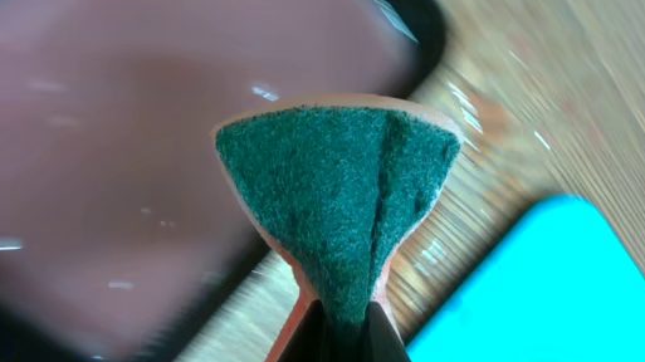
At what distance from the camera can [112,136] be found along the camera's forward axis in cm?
21.2

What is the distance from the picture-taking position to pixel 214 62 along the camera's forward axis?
0.720 feet

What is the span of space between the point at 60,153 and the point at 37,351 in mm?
102

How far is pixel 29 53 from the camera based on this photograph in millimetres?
197

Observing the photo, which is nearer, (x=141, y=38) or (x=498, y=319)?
(x=141, y=38)

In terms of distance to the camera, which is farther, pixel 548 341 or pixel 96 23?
pixel 548 341

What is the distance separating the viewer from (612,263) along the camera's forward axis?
0.312 metres

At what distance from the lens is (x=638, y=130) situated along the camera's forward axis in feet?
1.029

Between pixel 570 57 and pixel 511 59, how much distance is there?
2.09 inches

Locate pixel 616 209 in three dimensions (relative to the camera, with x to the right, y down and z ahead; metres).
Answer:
(0.240, 0.023, 0.318)

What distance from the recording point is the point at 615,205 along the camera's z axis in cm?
31.7

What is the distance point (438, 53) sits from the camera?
25.9 centimetres

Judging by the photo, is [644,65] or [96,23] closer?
[96,23]

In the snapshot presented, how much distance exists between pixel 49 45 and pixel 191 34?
65 mm

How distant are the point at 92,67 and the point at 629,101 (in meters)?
0.370

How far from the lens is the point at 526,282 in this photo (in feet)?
0.979

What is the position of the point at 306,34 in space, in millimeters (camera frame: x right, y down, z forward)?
(-9, -82, 229)

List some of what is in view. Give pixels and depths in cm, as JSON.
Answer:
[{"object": "green sponge", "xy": [336, 202], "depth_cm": 8.8}]
